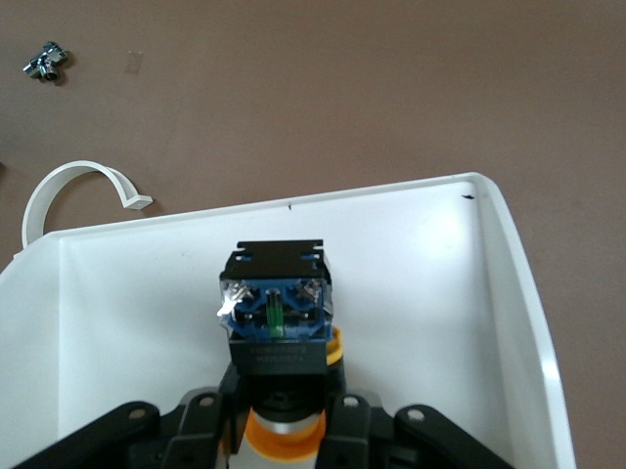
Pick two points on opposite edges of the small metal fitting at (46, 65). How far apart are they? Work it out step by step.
Real size ≈ 5.5 cm
Endpoints: (36, 78), (61, 49)
Apparent size = √((61 − 36)² + (78 − 49)²) = 38 px
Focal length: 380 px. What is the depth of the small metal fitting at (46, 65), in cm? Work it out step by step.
Distance = focal length × real size ÷ apparent size = 380 × 5.5 ÷ 38 = 55.0 cm
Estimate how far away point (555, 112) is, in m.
0.38
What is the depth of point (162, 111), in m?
0.48
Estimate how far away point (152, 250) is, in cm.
21.2
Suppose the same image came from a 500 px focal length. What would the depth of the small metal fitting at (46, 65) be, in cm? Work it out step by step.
Distance = focal length × real size ÷ apparent size = 500 × 5.5 ÷ 38 = 72.4 cm
